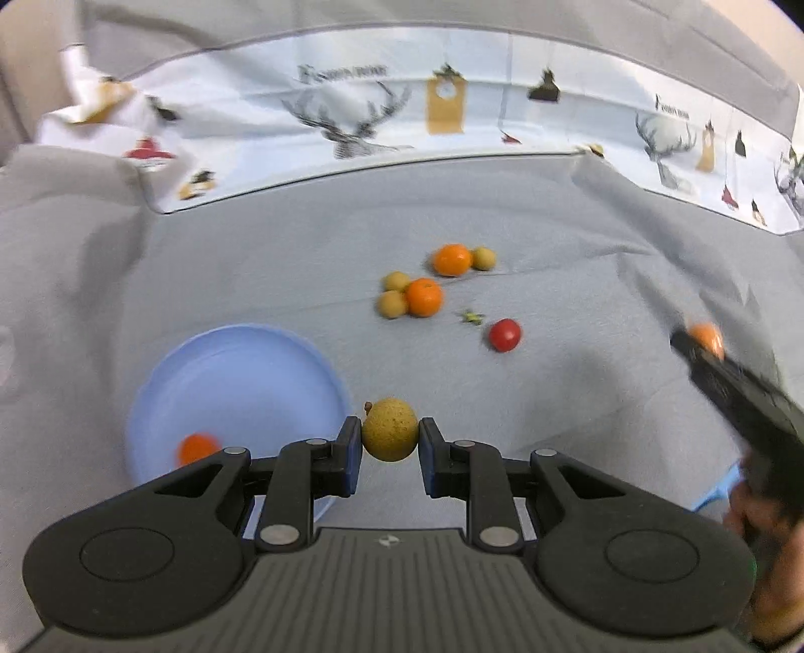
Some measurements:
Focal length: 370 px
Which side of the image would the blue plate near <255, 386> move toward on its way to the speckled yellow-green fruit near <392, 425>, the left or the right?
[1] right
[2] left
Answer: [1]
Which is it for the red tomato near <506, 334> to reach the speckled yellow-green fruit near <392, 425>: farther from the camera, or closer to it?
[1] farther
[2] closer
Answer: [2]
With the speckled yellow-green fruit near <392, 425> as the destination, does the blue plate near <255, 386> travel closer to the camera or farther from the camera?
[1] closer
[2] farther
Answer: [1]
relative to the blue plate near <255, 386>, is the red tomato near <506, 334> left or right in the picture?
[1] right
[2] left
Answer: [1]
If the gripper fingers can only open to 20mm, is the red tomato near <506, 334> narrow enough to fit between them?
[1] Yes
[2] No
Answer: [2]
